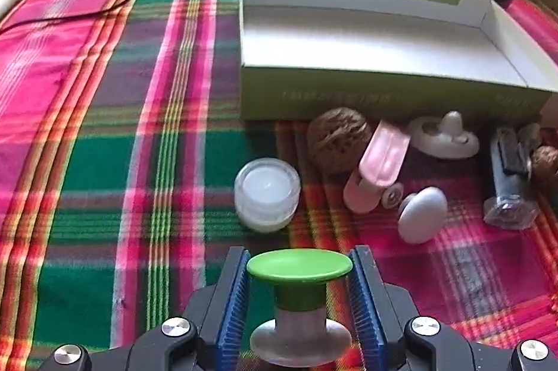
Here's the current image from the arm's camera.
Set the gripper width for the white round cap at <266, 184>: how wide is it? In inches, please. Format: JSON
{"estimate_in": 1.1}
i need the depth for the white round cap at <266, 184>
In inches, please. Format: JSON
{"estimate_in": 6.0}
